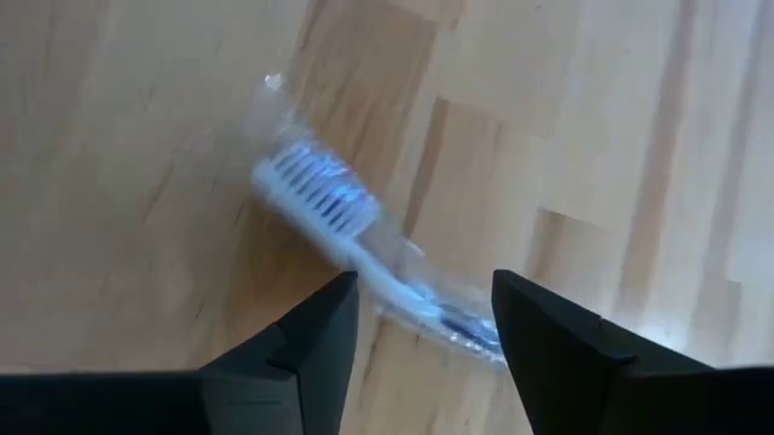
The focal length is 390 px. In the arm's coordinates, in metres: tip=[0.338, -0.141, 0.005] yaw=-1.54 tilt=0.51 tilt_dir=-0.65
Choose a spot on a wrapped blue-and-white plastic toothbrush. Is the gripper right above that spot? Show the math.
Wrapped blue-and-white plastic toothbrush: at (362, 268)
Going straight down, the gripper lands at: (425, 281)
Offset right in the image ≈ -0.020 m
Offset up in the image ≈ 0.005 m
Image right, in the arm's axes = (cos(yaw), sin(yaw)) = (cos(-1.54), sin(-1.54)) = (0.031, -1.000)
Image up, in the arm's axes = (-sin(yaw), cos(yaw)) = (1.000, 0.031)
Move = offset right · image right + offset up · image up = -0.020 · (0.031, -1.000) + 0.005 · (1.000, 0.031) = (0.004, 0.020) m
Target = tip + move = (0.338, -0.141) + (0.004, 0.020) = (0.342, -0.121) m
Distance to move = √(0.004² + 0.020²) = 0.02040 m
Lined up (within 0.02 m)? 0.02040 ≥ 0.02, so no
